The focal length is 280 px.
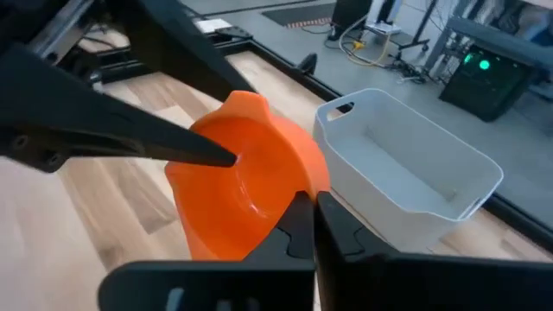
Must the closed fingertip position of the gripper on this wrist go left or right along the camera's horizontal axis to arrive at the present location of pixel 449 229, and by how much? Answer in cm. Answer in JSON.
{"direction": "right", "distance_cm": 15.0}

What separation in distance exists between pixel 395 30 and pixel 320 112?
3.373 m

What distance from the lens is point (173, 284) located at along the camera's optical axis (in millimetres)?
34

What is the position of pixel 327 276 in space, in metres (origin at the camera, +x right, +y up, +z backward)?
(0.012, -0.032, -0.075)

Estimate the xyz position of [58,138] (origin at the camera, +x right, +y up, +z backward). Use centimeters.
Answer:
(-9.0, 0.8, -11.2)

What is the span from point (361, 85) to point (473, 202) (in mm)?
2376

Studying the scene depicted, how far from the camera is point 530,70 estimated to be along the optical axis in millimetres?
2086

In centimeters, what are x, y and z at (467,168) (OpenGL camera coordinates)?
(22.9, -1.4, -34.3)

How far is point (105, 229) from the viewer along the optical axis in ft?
0.901

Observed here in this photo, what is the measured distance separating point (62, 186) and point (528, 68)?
2.841 metres

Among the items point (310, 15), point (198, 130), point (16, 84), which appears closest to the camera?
point (16, 84)

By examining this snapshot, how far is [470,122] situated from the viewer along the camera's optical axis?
237.7cm

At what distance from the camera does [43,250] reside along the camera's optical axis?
250 millimetres

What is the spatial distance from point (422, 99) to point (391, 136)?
8.003 feet

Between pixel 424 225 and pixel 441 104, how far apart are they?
8.779 ft

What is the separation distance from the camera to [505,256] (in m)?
0.330

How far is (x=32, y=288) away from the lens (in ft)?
0.751

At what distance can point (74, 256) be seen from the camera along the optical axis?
252mm

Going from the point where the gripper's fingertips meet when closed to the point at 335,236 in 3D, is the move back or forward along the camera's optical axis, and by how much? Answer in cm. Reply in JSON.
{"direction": "back", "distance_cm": 3.9}

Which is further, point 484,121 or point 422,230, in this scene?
point 484,121

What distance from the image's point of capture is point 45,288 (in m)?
0.230

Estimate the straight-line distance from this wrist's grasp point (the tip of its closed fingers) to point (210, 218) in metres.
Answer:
0.059

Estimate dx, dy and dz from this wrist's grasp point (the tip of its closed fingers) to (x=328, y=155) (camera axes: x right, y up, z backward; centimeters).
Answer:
(4.6, 2.2, -22.8)

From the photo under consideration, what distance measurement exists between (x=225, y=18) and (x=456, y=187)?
10.887ft

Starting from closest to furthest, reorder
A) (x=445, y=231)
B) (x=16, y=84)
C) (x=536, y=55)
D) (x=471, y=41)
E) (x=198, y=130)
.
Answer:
1. (x=16, y=84)
2. (x=198, y=130)
3. (x=445, y=231)
4. (x=536, y=55)
5. (x=471, y=41)

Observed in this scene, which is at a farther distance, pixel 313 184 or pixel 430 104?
pixel 430 104

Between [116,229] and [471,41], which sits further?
[471,41]
